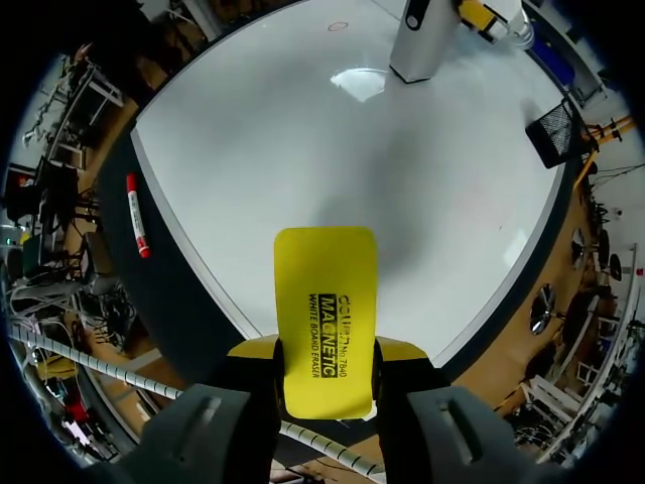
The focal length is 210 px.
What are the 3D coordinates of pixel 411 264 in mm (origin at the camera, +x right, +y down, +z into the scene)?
(77, 16, 184)

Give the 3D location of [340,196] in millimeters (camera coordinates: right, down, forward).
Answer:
(11, -46, 189)

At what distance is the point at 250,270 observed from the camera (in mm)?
193

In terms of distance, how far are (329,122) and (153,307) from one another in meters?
0.317

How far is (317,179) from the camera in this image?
0.627 ft

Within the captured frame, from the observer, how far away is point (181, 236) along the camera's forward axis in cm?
19.9

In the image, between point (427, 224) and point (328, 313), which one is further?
point (427, 224)

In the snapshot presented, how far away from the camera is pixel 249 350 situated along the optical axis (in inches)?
3.28

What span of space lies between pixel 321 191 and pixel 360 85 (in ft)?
0.463

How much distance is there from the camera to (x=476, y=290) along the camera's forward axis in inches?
7.09

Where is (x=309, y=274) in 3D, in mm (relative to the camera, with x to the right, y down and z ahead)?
(-8, 12, 91)

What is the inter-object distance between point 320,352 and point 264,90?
271 mm

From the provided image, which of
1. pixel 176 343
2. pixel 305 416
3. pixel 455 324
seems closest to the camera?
pixel 305 416

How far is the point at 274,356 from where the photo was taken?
3.21 inches

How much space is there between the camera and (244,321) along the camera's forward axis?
192 millimetres

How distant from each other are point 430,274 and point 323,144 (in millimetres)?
163

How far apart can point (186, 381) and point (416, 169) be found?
1.273 feet

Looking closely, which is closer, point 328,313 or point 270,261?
point 328,313

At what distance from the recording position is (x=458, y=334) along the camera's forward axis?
18.0 cm

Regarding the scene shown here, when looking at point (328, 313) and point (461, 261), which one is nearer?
point (328, 313)

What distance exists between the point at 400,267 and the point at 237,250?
155 mm

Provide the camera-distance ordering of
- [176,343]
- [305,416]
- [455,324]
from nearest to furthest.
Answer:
[305,416] < [455,324] < [176,343]

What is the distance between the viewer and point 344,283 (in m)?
0.091
